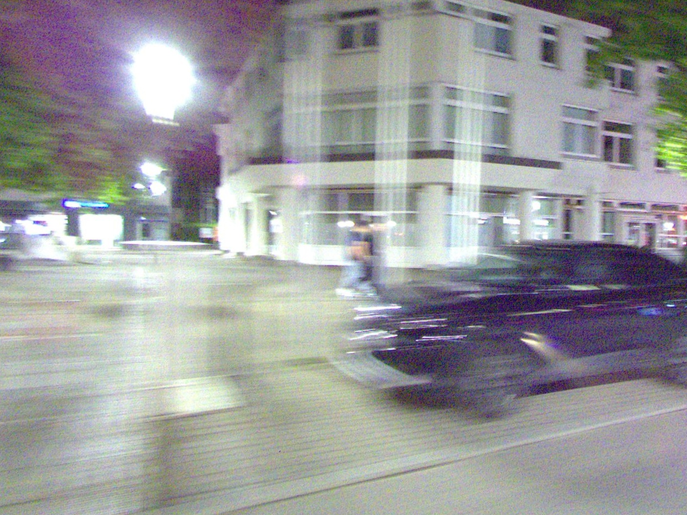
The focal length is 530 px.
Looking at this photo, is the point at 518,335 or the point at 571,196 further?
the point at 571,196

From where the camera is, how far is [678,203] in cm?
2816

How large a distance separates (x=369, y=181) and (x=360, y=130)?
8.47 ft

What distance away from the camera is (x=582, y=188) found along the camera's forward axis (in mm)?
24348

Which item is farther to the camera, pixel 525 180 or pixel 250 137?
pixel 250 137

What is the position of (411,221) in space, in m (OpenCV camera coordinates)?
(2.98, -1.50, 22.90)

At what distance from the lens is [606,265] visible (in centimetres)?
533

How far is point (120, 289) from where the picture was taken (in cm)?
1476

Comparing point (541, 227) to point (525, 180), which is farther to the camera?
point (541, 227)

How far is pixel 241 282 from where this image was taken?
53.9ft

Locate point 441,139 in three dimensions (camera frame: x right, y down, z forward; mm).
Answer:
(4063, -4725, 21851)

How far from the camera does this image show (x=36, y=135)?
48.7 feet

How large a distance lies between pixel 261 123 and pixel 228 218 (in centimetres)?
1683

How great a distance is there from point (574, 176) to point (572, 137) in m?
1.80

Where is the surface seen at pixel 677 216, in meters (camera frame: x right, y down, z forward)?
(18.95, -2.24, 28.10)

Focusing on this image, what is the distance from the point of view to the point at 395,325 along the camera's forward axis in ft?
15.2

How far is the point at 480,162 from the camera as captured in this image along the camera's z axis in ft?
66.4

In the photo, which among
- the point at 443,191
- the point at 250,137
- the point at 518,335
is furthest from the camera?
the point at 250,137

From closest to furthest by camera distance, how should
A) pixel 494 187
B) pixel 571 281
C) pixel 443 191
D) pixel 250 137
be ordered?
1. pixel 571 281
2. pixel 443 191
3. pixel 494 187
4. pixel 250 137

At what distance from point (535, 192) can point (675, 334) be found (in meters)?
20.3

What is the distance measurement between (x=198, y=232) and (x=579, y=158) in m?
36.2

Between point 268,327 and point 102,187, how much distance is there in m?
15.3

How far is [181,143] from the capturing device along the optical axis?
25.1 meters
